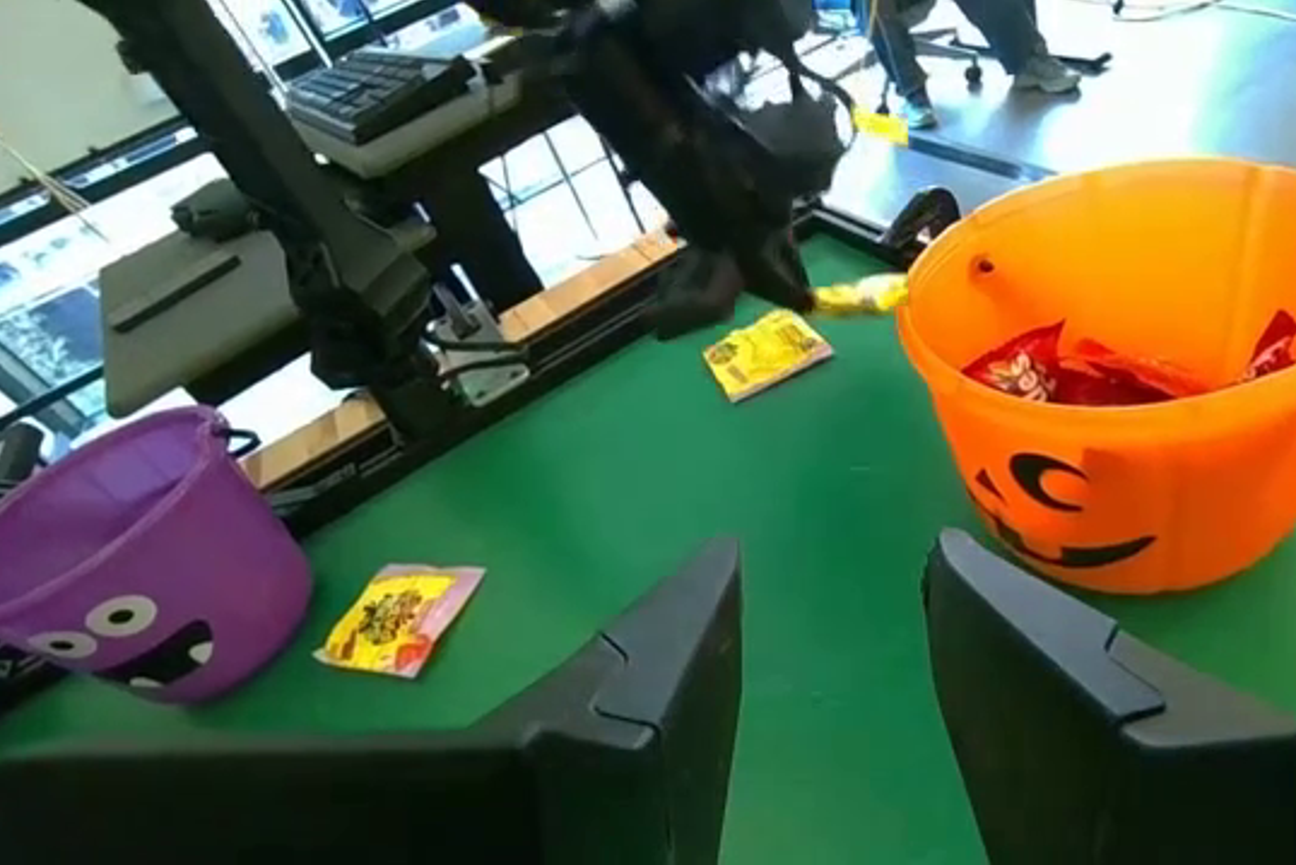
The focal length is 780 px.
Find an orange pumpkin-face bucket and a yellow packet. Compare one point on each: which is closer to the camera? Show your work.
Orange pumpkin-face bucket: pixel (1143, 499), depth ≈ 28.4 cm
Yellow packet: pixel (779, 348), depth ≈ 57.3 cm
Compare the depths: 28.4 < 57.3
Closer: orange pumpkin-face bucket
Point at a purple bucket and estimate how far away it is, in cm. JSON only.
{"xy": [145, 567], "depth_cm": 40.1}
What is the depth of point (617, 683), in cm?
6.3
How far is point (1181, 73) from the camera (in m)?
2.68
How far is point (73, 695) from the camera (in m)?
0.53
